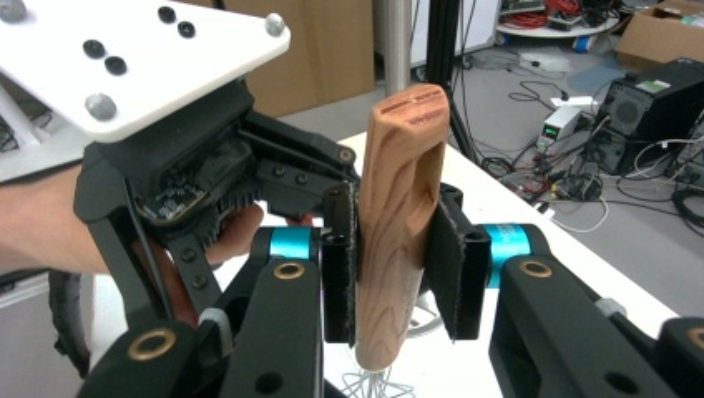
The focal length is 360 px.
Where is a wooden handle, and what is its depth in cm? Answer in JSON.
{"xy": [409, 121], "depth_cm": 7.3}
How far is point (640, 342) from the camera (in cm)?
6.1
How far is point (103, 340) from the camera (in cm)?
40.4
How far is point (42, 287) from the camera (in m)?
1.24
